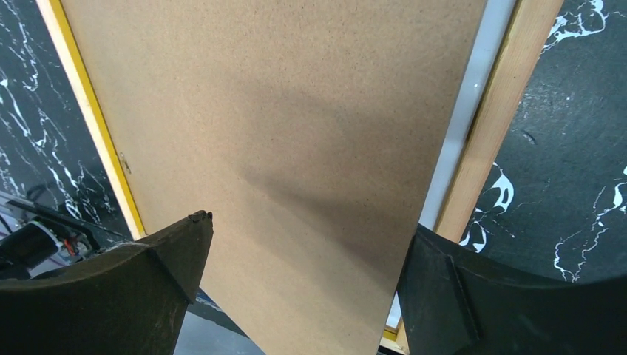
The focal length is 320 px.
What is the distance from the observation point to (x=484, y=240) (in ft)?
0.728

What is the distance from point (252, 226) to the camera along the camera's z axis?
0.598 feet

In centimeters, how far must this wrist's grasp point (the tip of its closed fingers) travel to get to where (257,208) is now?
3.0

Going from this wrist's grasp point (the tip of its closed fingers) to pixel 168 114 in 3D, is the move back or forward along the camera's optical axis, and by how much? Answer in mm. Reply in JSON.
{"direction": "forward", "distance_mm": 31}

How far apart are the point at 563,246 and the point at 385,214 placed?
0.159 m

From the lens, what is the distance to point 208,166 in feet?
0.587

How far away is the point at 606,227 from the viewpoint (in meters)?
0.185

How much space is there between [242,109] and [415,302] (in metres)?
0.103

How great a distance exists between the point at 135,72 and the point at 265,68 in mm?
104

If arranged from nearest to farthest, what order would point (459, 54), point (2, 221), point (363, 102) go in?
point (459, 54) < point (363, 102) < point (2, 221)

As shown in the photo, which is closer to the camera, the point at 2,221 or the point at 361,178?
the point at 361,178

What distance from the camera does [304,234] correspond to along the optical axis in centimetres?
15.4

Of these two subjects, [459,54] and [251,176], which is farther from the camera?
[251,176]

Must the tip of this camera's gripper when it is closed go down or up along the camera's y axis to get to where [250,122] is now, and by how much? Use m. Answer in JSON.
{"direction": "up", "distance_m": 0.043}

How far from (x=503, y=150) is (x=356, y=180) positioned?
0.383 feet

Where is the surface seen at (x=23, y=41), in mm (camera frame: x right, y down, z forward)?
(-276, -132, 301)

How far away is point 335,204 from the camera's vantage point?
0.132 metres

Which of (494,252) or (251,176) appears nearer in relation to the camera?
(251,176)

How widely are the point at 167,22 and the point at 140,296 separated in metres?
0.119

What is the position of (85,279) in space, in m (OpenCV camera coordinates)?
(-0.049, 0.021, 0.068)

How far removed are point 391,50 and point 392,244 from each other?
0.070 m

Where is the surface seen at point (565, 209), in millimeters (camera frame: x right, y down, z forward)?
(150, 17, 189)

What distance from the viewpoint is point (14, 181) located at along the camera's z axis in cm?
48.8

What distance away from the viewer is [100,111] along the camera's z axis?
9.41 inches

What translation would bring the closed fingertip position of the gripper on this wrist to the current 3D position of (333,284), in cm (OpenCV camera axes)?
(1.8, 3.4, 1.0)

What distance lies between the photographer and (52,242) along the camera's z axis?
1.656 feet

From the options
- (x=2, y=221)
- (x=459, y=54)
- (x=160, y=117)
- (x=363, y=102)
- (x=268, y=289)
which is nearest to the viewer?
(x=459, y=54)
